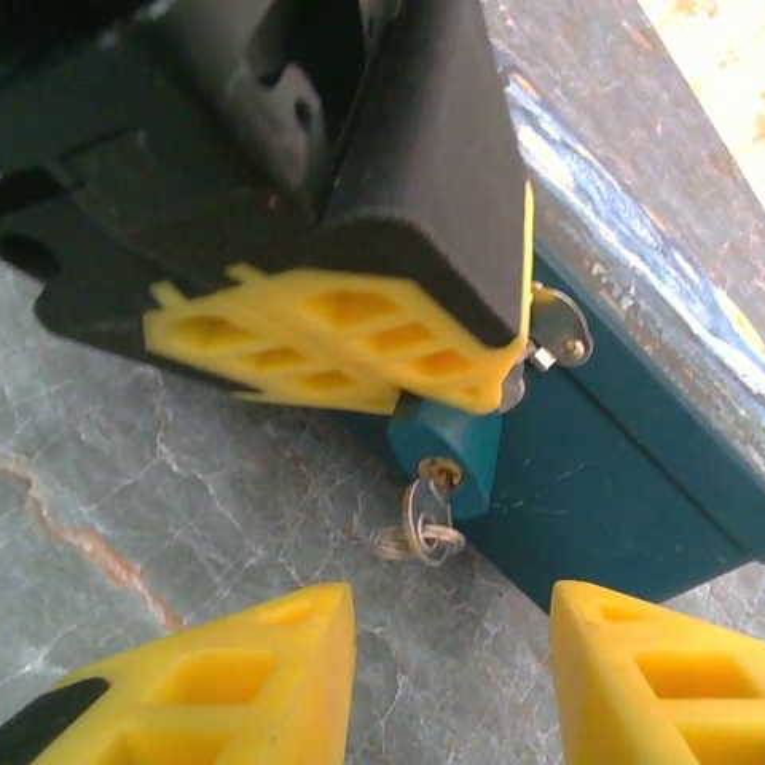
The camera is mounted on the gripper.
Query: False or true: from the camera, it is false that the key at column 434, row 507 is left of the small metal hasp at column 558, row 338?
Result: false
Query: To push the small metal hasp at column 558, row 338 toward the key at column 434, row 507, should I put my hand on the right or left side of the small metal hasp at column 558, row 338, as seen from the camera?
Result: right
